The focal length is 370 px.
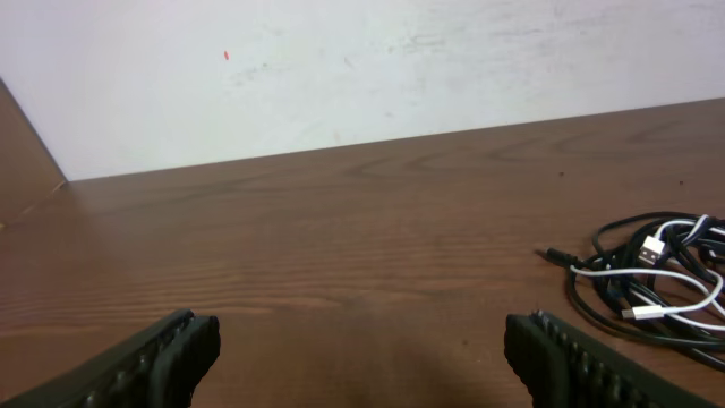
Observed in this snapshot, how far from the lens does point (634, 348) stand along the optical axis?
0.252 meters

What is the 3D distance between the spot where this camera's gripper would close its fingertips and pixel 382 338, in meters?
0.206

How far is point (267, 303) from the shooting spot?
336 mm

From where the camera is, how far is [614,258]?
0.311 meters

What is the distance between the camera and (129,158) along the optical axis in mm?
628

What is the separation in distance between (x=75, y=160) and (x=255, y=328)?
1.794 ft

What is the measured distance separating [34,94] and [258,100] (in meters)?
0.350

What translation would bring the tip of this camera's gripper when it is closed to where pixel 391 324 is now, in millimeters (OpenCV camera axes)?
(22, 63, 202)

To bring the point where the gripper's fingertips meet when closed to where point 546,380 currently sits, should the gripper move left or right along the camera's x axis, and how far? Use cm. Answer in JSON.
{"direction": "right", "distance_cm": 3.8}

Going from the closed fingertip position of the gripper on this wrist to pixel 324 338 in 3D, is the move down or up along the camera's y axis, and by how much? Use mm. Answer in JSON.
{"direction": "down", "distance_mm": 74}

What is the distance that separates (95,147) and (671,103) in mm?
944

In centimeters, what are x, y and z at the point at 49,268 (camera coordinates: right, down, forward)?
(-37.7, 7.6, 43.4)

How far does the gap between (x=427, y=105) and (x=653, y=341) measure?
0.422m

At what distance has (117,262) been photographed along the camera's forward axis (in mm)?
423

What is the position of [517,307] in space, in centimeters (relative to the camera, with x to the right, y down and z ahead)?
(12.2, 8.3, 29.5)

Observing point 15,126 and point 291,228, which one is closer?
point 291,228

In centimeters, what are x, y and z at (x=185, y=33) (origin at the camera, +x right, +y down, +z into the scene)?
(-26.0, -24.6, 52.5)

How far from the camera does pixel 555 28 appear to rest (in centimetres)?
51.9

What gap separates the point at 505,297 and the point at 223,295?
0.845ft

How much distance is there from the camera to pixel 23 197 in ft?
1.861

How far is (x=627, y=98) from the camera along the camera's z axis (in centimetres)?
57.0

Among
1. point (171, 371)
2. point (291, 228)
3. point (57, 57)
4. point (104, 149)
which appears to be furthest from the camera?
point (104, 149)

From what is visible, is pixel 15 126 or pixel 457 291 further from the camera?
pixel 15 126

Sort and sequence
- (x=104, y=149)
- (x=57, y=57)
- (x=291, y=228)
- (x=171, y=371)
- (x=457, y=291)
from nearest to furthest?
(x=171, y=371) → (x=457, y=291) → (x=291, y=228) → (x=57, y=57) → (x=104, y=149)

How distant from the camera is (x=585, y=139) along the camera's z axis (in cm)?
51.7

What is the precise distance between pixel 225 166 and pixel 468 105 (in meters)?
0.407
